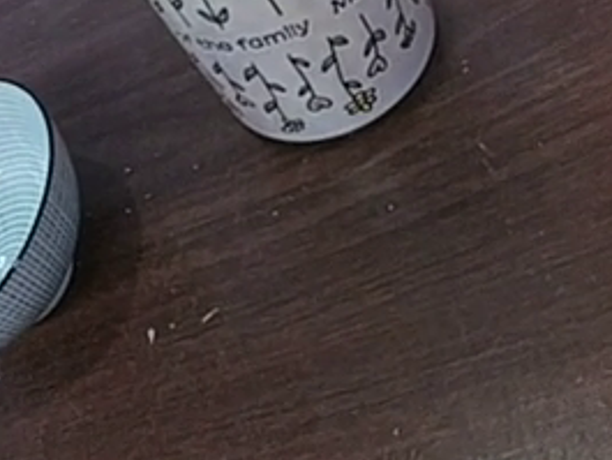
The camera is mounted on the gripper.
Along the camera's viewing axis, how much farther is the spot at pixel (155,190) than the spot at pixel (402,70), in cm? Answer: Roughly 4.2 cm
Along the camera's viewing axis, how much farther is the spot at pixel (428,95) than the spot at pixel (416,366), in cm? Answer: Roughly 4.2 cm
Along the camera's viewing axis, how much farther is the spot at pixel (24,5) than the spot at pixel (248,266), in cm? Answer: Roughly 12.8 cm
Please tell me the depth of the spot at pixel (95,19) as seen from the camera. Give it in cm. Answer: Roughly 37.1 cm
